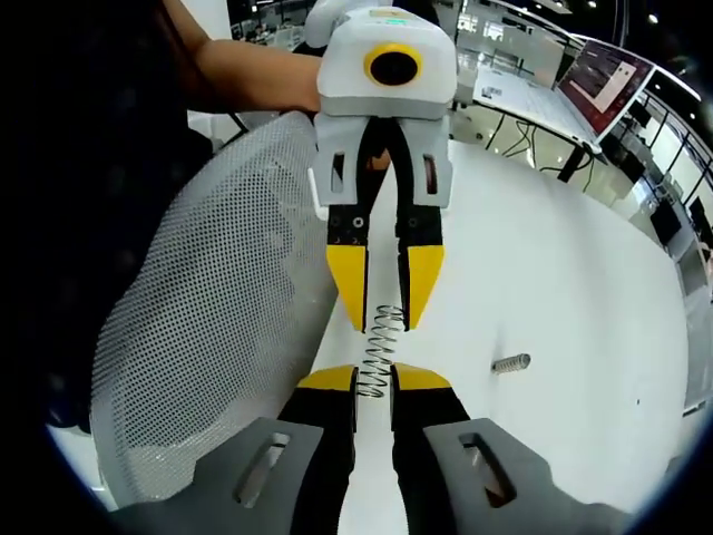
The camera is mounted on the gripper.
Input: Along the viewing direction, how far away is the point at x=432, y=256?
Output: 12.4 cm
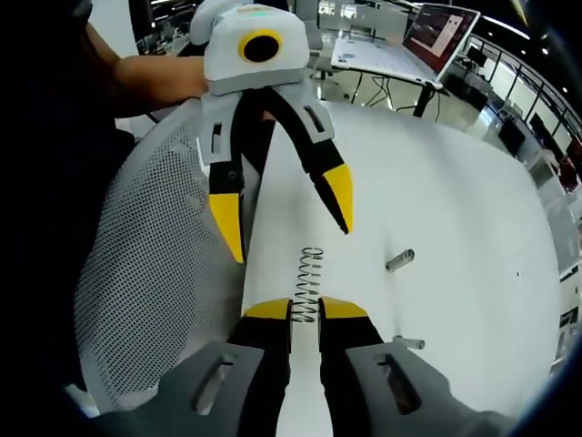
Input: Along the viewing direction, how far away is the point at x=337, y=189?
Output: 14.5 cm
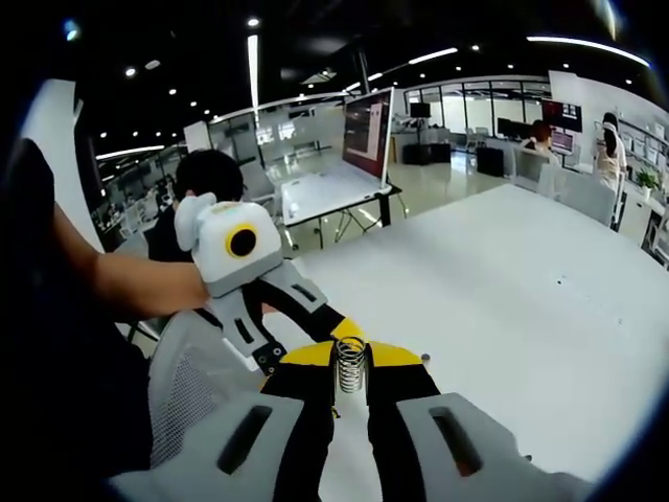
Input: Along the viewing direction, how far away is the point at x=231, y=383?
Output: 24.8 cm
